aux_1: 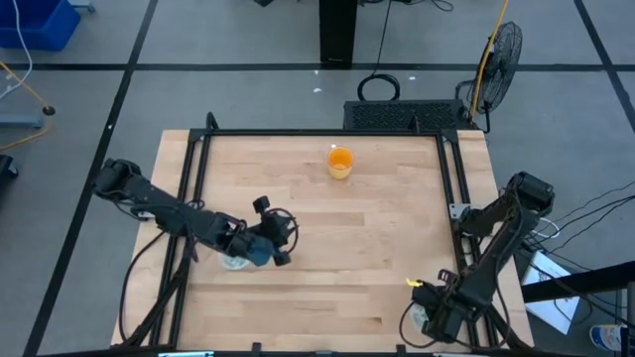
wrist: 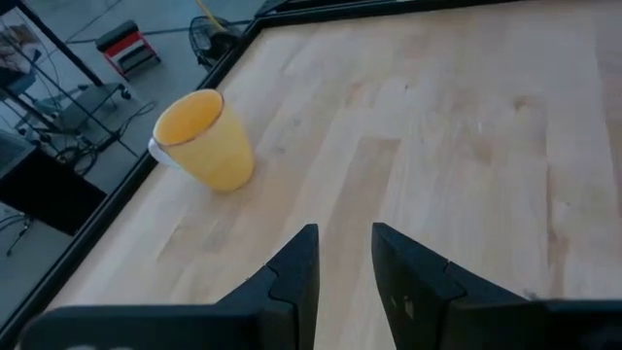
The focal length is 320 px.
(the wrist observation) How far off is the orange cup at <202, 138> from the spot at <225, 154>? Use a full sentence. Measured in 3D, the distance from the spot at <225, 154> to the orange cup at <202, 138> is 1.4 inches.
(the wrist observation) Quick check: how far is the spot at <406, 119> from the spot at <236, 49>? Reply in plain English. Straight-line distance, the spot at <406, 119> to the spot at <236, 49>: 15.2 inches.
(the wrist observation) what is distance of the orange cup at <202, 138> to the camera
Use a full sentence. From where the picture was taken, the orange cup at <202, 138> is about 12.3 inches away.
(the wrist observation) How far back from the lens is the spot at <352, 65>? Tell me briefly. The scene depth at the spot at <352, 65> is 18.9 inches.
